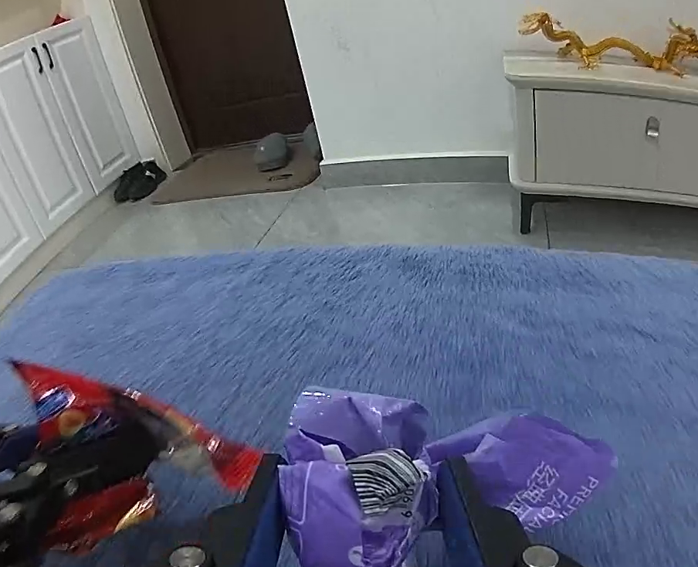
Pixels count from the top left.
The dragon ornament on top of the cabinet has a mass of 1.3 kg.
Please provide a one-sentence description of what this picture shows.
A gripper holds a crumpled purple wrapper above a fluffy blue rug, with a red packet at the left and a doorway, cabinets and a dragon ornament in the background.
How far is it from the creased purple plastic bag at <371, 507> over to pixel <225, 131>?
About 2.33m apart.
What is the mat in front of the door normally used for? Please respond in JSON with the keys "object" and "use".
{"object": "door mat", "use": "wiping shoes clean before entering"}
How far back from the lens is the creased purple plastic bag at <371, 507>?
0.10m from the camera.
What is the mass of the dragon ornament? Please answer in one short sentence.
The dragon ornament has a mass of 1.3 kg.
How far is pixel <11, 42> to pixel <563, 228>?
About 2.25m.
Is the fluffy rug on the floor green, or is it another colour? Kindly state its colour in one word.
Blue
